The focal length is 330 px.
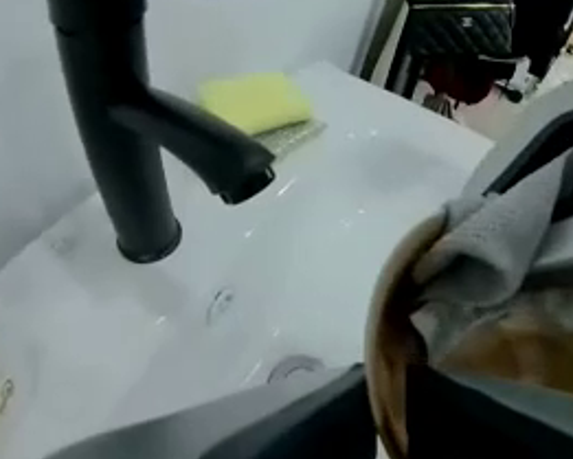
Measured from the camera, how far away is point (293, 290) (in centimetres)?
25.0

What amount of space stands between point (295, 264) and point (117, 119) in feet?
0.530

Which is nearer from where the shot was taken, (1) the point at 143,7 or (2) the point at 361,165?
(1) the point at 143,7

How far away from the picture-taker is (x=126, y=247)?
9.00 inches

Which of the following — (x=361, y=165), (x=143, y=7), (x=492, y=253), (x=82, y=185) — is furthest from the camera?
(x=361, y=165)

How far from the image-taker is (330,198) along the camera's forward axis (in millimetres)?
307

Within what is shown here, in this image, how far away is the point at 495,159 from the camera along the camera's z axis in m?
0.120

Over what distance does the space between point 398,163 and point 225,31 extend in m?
0.229

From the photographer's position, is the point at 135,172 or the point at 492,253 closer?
the point at 492,253

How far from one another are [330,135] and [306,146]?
37mm

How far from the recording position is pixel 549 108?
0.108m

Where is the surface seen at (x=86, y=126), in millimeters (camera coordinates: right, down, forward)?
(-99, -47, 156)

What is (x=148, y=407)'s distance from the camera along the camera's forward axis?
187mm

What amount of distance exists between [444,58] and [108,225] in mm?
570

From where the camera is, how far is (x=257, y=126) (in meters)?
0.289

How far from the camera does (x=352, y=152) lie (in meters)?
0.346

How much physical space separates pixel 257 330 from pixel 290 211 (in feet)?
0.346

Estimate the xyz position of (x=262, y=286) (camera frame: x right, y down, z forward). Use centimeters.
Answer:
(-1.8, 4.1, 24.7)

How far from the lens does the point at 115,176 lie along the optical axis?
7.11 inches

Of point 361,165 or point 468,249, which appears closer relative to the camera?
point 468,249

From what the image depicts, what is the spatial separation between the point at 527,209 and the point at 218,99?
0.261 meters

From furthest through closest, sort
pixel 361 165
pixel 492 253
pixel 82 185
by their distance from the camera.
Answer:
pixel 361 165
pixel 82 185
pixel 492 253

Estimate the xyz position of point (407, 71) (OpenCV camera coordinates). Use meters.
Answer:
(0.239, -0.336, 0.617)
